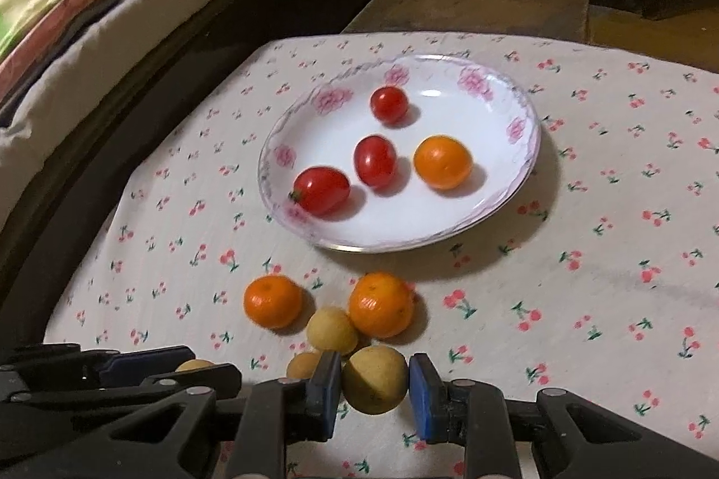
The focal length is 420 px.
Ignore everything else; how wide is the orange fruit @ x=382, y=304? Use a full sentence.

The real width of the orange fruit @ x=382, y=304 is roughly 3.3 cm.

Ignore everything else; how wide is the tomato @ x=319, y=188? Use a full sentence.

The real width of the tomato @ x=319, y=188 is roughly 3.2 cm.

What's the camera's distance to the fruit plate? Use a full sentence.

The camera sees the fruit plate at a depth of 28.5 cm.

